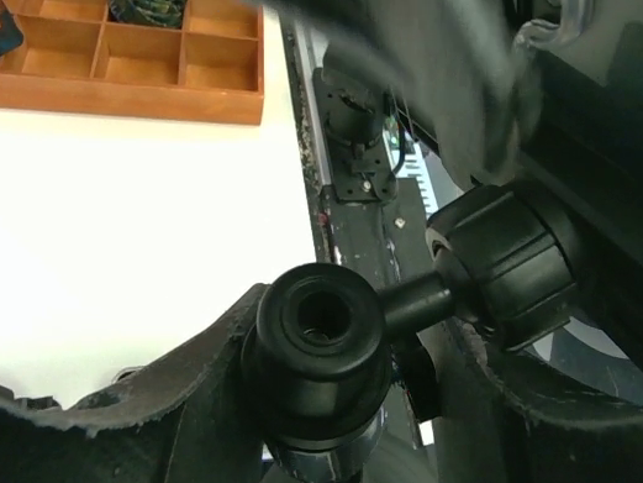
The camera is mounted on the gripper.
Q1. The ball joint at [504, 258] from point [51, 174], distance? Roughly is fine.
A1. That's roughly 53 cm.

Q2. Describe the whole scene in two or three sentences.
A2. The camera looks down at a white tabletop, with an orange-brown wooden tray divided into compartments at the upper left. Black mechanical parts, including a rounded joint and a ribbed knob, fill much of the centre and right. Dark, rough-edged gripper parts run along the bottom, and a dark rail follows the table's edge.

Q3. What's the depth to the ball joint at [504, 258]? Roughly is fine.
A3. Maybe 11 cm.

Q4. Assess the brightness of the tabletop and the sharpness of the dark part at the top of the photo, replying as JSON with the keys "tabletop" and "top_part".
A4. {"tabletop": "very bright, nearly washed out", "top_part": "blurry"}

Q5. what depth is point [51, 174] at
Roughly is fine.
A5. 54 cm, roughly.

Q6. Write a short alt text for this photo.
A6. A black jointed mount hangs over the edge of a white tabletop with a wooden compartment tray in the corner.

